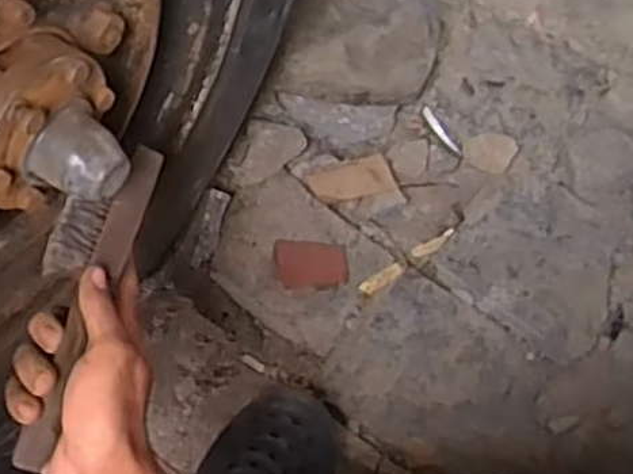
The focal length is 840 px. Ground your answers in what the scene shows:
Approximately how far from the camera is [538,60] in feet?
3.520

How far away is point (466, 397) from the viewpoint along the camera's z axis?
0.855 metres

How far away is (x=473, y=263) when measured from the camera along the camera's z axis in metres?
0.926

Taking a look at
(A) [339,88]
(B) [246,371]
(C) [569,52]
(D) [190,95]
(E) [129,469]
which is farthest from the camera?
(C) [569,52]

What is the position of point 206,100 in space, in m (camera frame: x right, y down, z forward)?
(-0.099, -0.122, 0.761)

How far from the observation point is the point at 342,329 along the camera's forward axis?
886 mm

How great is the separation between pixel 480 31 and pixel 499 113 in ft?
0.421

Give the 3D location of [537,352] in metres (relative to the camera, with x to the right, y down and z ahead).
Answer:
(0.234, 0.123, 0.889)

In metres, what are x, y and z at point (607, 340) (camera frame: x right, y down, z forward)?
(0.312, 0.111, 0.900)

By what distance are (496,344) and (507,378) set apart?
0.123 feet

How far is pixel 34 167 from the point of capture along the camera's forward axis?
526mm

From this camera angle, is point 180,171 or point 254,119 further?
point 254,119

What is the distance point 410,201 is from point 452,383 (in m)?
0.247

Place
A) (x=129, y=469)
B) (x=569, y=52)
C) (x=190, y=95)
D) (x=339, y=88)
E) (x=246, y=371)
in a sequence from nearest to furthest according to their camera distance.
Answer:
1. (x=129, y=469)
2. (x=190, y=95)
3. (x=246, y=371)
4. (x=339, y=88)
5. (x=569, y=52)

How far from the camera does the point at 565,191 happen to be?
99.0 cm

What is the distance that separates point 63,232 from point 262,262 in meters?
0.359

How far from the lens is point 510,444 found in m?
0.827

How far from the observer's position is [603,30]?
1097mm

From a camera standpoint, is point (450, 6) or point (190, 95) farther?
point (450, 6)

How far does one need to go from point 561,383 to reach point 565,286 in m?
0.105

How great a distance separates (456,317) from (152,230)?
329mm

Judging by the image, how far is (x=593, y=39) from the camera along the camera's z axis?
3.613 ft

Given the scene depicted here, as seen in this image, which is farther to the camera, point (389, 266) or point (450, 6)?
point (450, 6)
